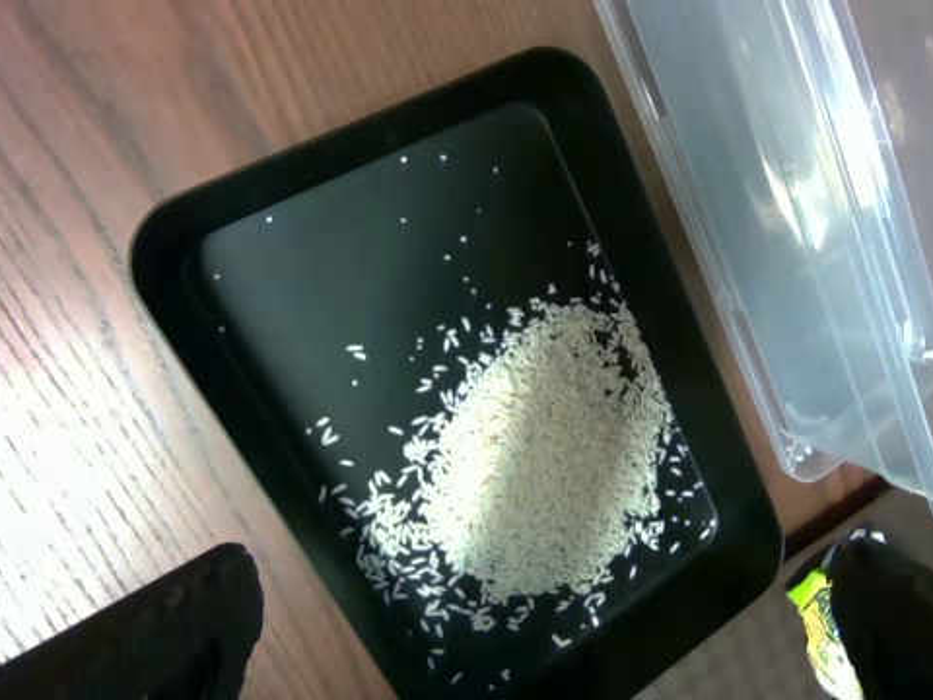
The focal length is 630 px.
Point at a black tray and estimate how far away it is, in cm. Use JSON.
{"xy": [325, 275], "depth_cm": 25.2}
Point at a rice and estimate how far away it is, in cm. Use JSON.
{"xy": [537, 457], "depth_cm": 29.4}
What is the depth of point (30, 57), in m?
0.211
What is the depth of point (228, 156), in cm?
23.5
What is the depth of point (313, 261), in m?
0.250
